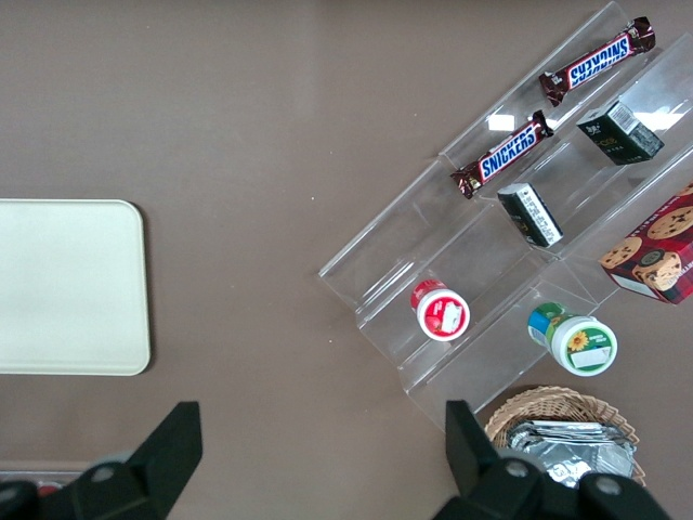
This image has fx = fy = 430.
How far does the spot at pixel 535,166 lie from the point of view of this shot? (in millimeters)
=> approximately 569 millimeters
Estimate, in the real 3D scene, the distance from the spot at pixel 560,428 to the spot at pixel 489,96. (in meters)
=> approximately 0.450 meters
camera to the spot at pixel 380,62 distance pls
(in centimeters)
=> approximately 56.4 centimeters
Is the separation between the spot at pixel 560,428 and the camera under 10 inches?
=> no
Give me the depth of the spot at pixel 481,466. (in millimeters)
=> approximately 105 millimeters
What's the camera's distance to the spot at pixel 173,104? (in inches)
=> approximately 22.6 inches
